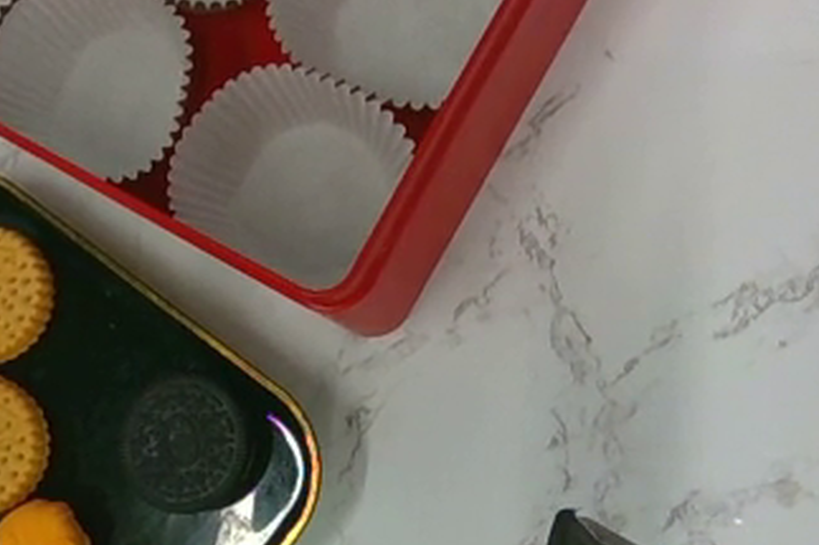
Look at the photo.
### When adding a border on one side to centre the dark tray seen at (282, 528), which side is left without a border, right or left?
Right

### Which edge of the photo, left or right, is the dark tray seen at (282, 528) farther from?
Right

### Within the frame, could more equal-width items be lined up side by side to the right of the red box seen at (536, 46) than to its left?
No

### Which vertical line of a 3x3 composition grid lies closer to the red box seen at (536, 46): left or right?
Right

